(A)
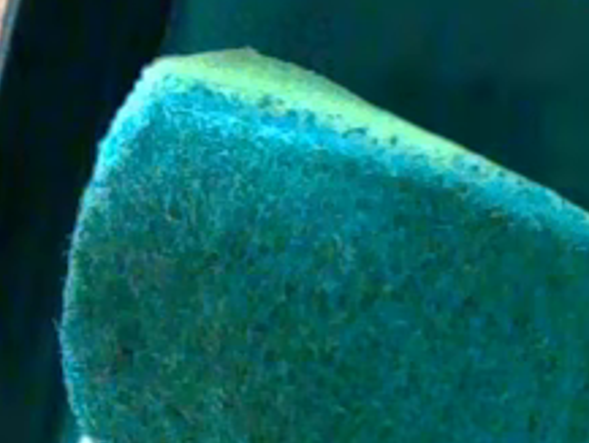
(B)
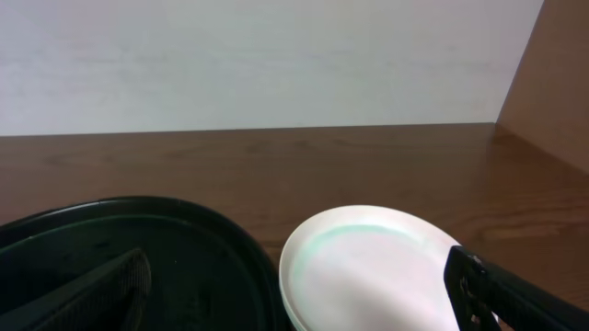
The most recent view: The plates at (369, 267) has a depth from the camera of 0.310 m.
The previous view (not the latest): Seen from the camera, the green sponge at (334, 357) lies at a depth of 0.079 m.
